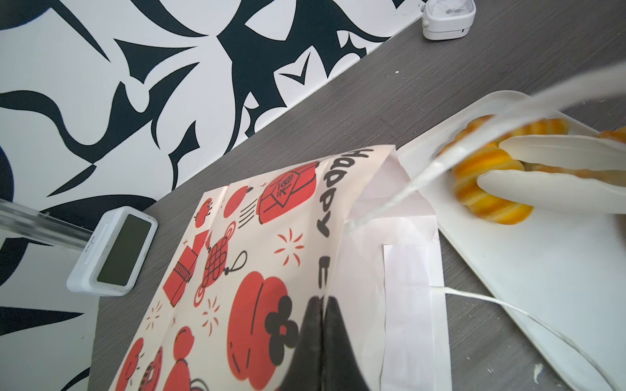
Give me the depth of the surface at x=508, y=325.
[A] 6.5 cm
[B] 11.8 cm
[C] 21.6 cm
[C]

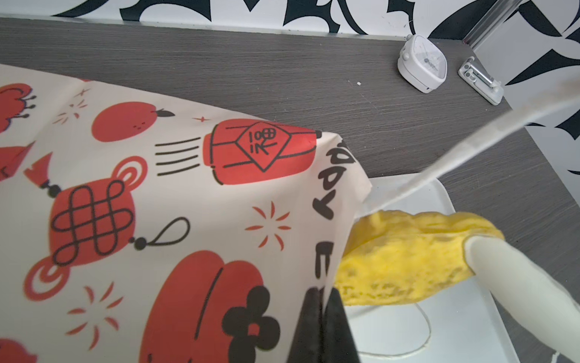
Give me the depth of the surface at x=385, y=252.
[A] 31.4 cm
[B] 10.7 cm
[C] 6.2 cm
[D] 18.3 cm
[D]

